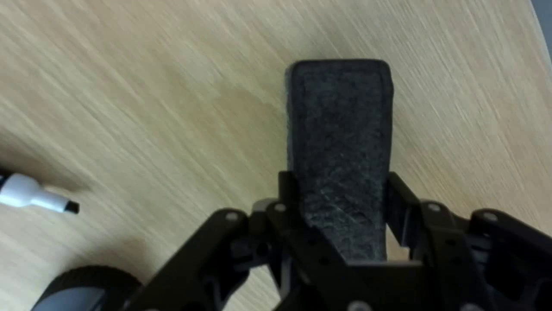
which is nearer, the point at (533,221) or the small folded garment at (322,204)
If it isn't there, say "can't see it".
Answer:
can't see it
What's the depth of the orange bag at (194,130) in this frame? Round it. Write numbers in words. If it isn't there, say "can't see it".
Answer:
can't see it
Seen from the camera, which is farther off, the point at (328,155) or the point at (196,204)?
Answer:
The point at (196,204)
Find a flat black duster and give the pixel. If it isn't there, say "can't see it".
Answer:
(340,108)
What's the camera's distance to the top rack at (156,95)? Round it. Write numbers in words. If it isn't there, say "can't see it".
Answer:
can't see it
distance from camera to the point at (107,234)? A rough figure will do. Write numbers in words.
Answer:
One hundred ninety-nine millimetres
